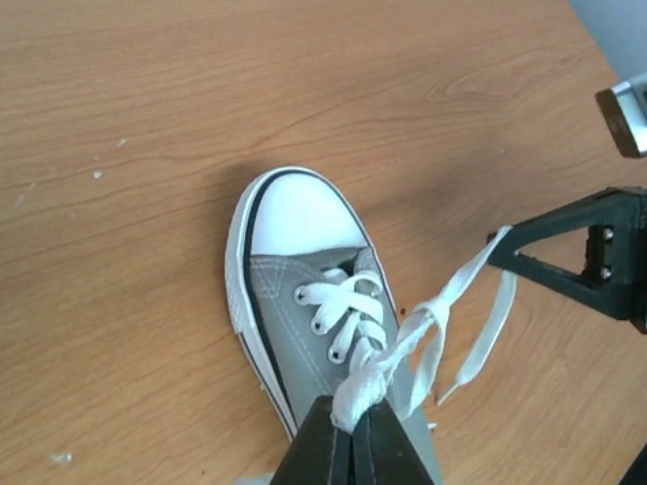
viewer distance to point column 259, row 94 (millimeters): 350
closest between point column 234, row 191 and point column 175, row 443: point column 175, row 443
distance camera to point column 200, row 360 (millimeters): 270
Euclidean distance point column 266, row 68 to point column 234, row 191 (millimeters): 100
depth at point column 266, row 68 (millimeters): 361
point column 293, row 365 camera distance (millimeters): 251
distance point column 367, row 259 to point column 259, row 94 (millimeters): 140
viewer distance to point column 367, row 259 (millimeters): 285
